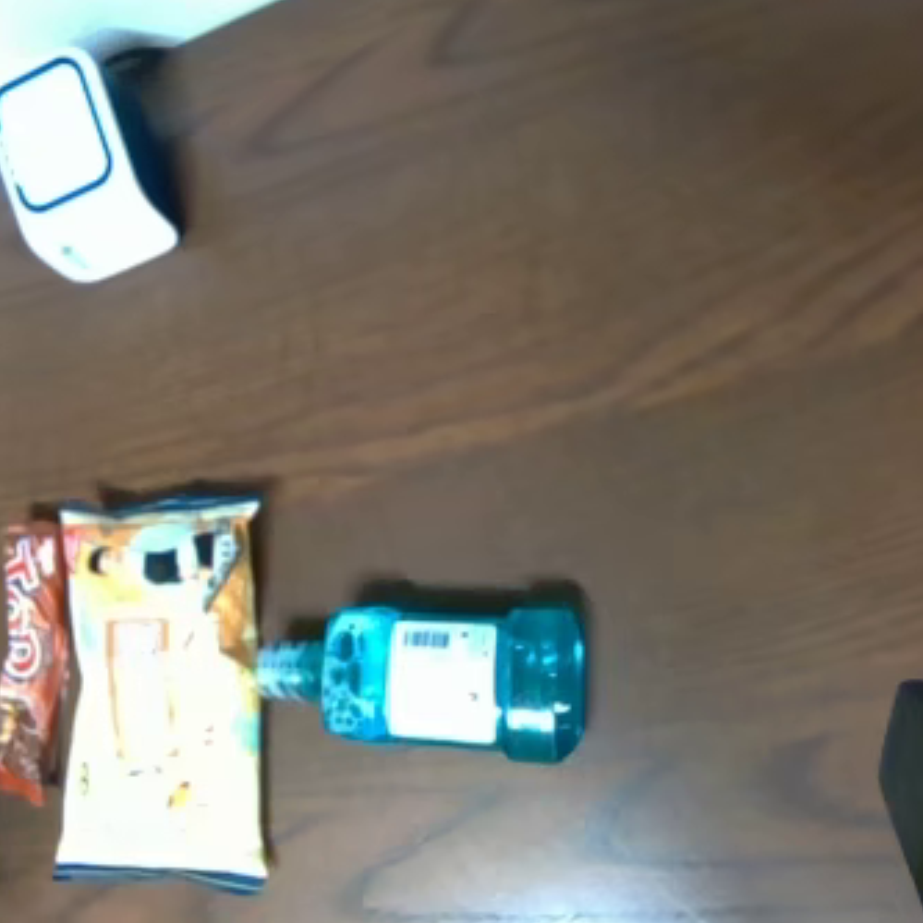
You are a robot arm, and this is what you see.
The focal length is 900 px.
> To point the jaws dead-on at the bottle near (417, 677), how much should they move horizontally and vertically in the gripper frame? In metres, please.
right: 0.007 metres, down: 0.228 metres
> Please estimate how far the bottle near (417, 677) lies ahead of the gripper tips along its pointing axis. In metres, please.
0.304 metres
